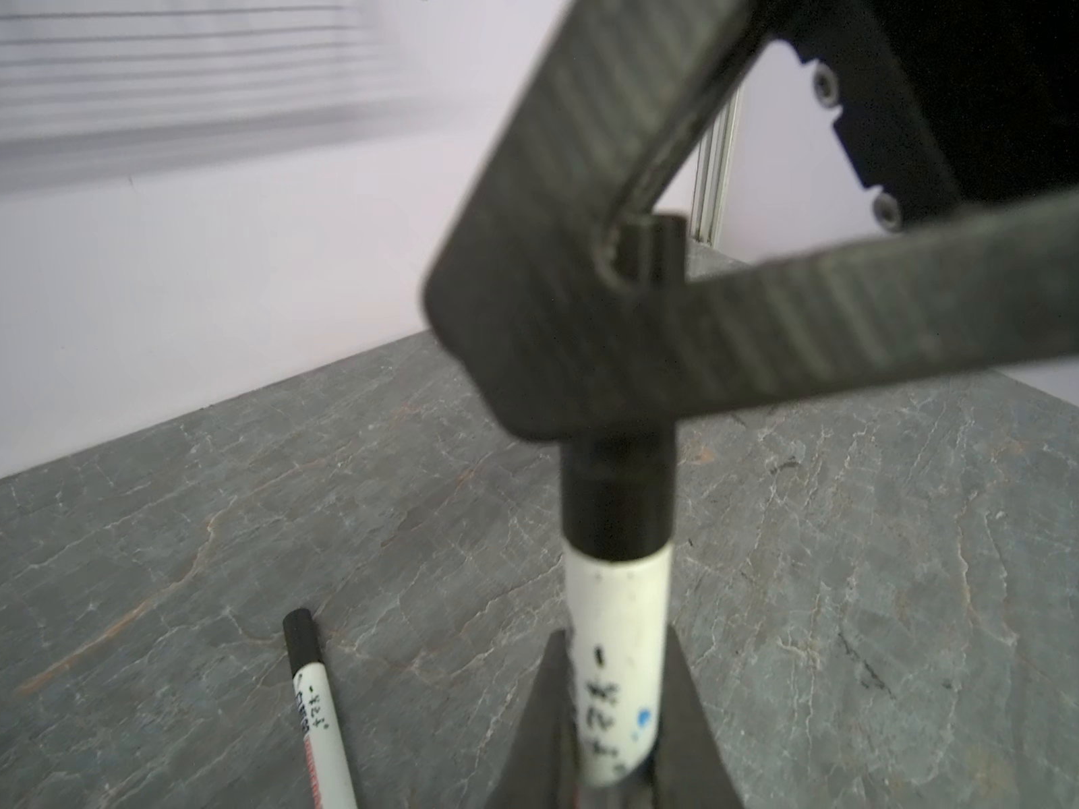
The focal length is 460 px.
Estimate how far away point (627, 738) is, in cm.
6.2
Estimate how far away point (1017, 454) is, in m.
0.357
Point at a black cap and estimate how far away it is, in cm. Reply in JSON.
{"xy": [299, 627], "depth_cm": 24.1}
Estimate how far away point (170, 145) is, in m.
0.336
